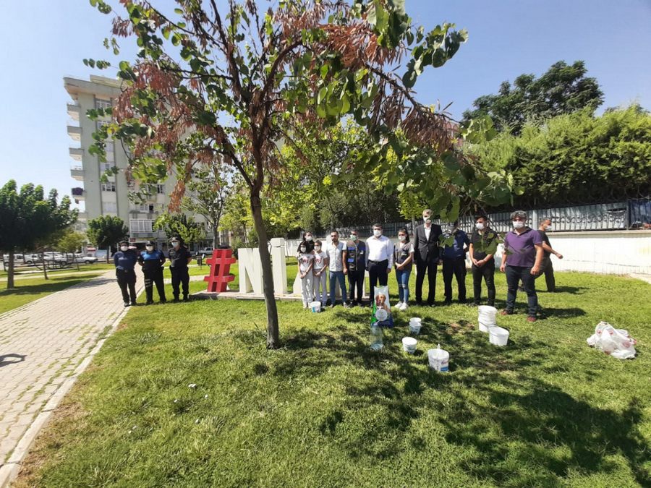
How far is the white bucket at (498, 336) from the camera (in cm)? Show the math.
Endpoints: (498, 326), (498, 346)
Actual size ≈ 30.5 cm
Size in the image = 346 − 326 = 20 px
Focal length ≈ 290 px
Depth = focal length × actual size ÷ size in the image = 290 × 30.5 ÷ 20 = 442.2 cm
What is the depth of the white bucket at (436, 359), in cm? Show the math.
Endpoints: (438, 345), (438, 372)
Actual size ≈ 33.2 cm
Size in the image = 372 − 345 = 27 px
Depth = focal length × actual size ÷ size in the image = 290 × 33.2 ÷ 27 = 356.6 cm
